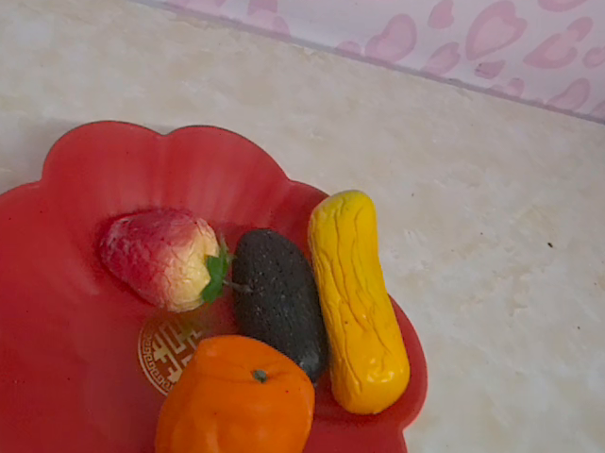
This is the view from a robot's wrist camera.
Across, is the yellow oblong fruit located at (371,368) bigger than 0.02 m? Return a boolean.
true
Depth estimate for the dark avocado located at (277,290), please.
0.362 m
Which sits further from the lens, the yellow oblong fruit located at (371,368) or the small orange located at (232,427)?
the yellow oblong fruit
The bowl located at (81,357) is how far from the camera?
0.335 m
